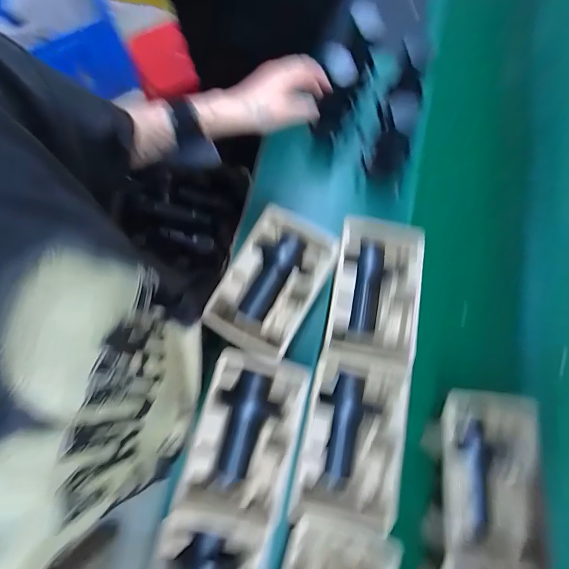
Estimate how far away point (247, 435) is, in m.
0.47
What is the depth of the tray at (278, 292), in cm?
56.6
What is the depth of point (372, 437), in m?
0.47
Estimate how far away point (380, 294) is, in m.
0.52
